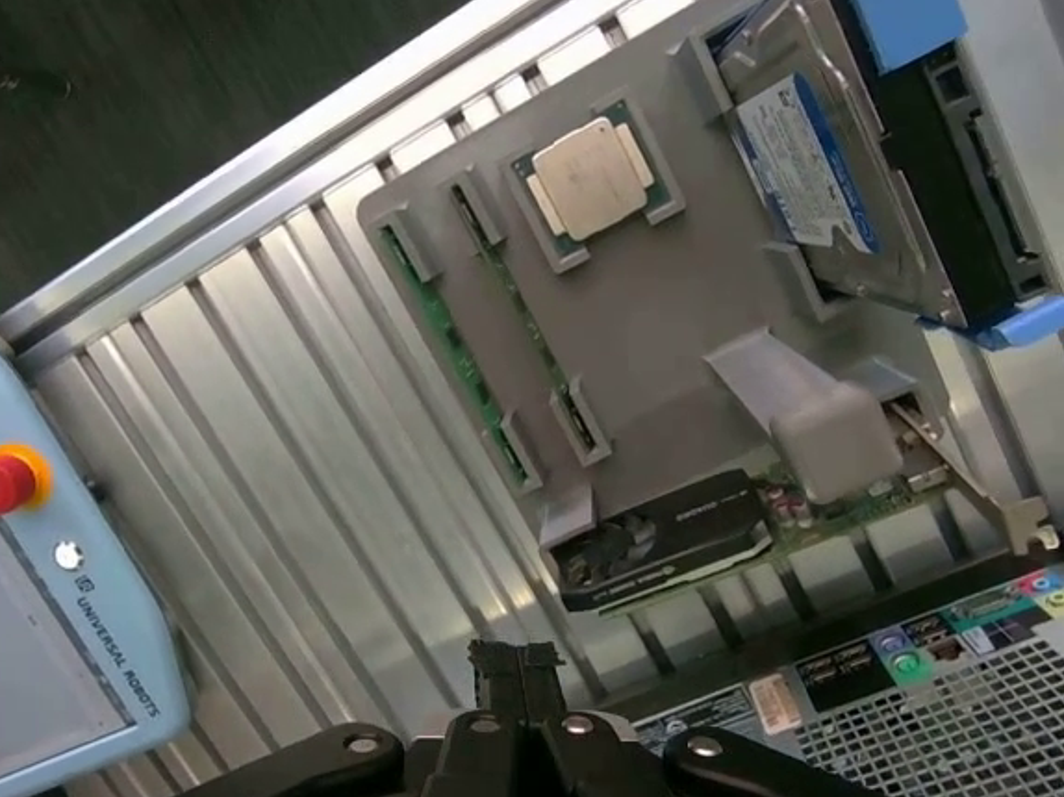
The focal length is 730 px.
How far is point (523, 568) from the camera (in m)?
0.39
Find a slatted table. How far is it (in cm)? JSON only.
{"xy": [295, 440], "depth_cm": 39.2}
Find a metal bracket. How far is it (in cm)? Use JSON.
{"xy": [1013, 523], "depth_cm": 22.9}
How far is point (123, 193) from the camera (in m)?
1.23
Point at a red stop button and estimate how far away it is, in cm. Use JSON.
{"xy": [4, 480], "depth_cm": 36.2}
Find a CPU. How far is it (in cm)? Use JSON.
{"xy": [594, 178], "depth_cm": 31.9}
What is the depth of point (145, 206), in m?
1.24
